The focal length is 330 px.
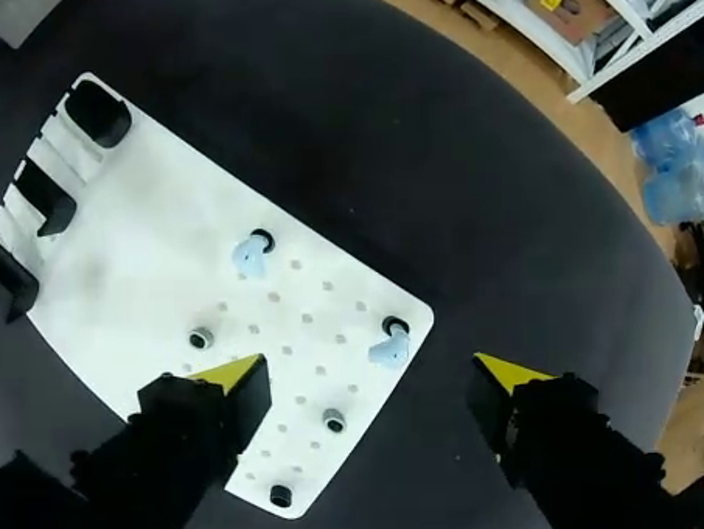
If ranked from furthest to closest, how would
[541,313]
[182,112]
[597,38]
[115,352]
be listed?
1. [597,38]
2. [541,313]
3. [182,112]
4. [115,352]

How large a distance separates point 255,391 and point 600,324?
0.803ft

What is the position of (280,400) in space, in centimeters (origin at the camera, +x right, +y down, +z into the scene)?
(-3.8, 7.1, 16.0)

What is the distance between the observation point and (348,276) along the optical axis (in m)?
0.17

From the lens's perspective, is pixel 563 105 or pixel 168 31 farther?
pixel 563 105

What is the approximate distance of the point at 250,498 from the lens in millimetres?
152

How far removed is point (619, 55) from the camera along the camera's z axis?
807 mm

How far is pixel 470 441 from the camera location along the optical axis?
0.18 m

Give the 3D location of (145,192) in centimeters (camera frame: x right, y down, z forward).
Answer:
(-11.8, -3.8, 15.6)

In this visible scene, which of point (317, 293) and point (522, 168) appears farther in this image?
point (522, 168)

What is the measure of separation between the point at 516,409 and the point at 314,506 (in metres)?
0.15

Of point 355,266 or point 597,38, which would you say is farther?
point 597,38

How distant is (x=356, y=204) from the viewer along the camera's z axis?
0.18 m

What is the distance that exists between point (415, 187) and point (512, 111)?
0.346ft

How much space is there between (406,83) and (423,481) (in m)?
0.26

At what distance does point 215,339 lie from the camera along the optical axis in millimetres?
157

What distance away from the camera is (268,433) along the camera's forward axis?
15.7cm

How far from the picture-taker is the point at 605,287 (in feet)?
0.66

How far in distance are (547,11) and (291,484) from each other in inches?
66.10

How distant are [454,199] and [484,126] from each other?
6.2cm

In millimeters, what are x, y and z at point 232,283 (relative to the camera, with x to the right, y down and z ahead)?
(-61, 10, 161)

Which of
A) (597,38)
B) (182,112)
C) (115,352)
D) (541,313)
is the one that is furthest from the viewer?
(597,38)

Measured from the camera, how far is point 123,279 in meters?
0.15
